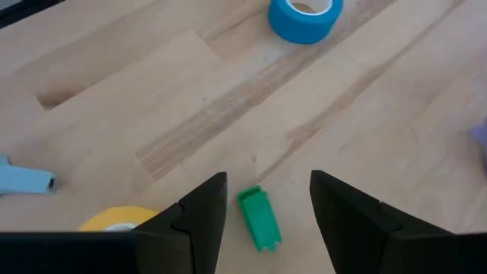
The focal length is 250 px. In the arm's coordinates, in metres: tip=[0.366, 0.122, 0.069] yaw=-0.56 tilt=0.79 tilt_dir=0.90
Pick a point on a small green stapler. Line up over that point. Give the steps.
Small green stapler: at (259, 219)
Spot straight below the gripper: (251, 200)
Gap right in the picture ~ 0.005 m
Gap up in the picture ~ -0.012 m
Picture right, in the arm's axes = (cos(yaw), sin(yaw)) = (cos(-0.56), sin(-0.56)) = (0.847, -0.531)
Picture up, in the arm's axes = (-sin(yaw), cos(yaw)) = (0.531, 0.847)
Move = gap right * picture right + gap up * picture up = 0.005 * (0.847, -0.531) + (-0.012) * (0.531, 0.847) = (-0.002, -0.013) m
Goal = tip + move = (0.366, 0.122) + (-0.002, -0.013) = (0.364, 0.109) m
Length of the move = sqrt((-0.002)**2 + (-0.013)**2) = 0.013 m
Lined up already (within 0.02 m)? 0.013 < 0.02, so yes
